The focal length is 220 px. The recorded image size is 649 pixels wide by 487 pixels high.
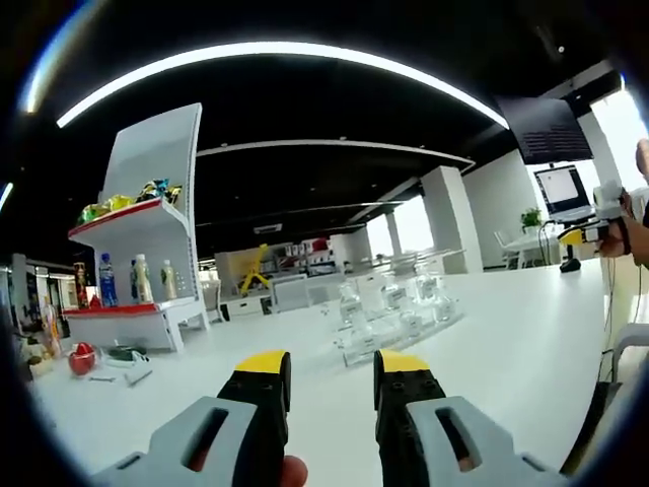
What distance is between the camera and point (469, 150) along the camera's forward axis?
3.644 metres

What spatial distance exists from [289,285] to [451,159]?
15.076 ft

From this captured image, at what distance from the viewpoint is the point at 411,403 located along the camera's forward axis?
56 millimetres

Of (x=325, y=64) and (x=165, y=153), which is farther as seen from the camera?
(x=325, y=64)

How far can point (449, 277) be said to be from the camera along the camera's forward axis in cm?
107.1

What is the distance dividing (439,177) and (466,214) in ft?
3.344

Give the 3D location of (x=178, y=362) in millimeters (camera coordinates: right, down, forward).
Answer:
(-429, 325, 423)

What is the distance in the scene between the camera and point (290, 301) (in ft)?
3.903

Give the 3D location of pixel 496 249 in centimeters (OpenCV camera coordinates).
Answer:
(406.4, 5.1, 414.7)

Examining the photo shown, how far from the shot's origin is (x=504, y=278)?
65.9cm

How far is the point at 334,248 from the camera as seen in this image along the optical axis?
5.809 metres

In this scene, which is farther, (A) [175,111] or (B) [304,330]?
(A) [175,111]

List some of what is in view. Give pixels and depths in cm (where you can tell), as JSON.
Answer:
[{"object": "clear acrylic reagent rack", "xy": [398, 327]}, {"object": "broad white bench", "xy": [506, 335], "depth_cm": 27.8}]

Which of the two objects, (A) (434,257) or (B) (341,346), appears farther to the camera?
(A) (434,257)

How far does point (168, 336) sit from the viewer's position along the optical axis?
1.660 ft

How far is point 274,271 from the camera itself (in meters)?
5.593

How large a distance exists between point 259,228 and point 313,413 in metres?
5.571

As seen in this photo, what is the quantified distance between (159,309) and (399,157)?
4.334 metres
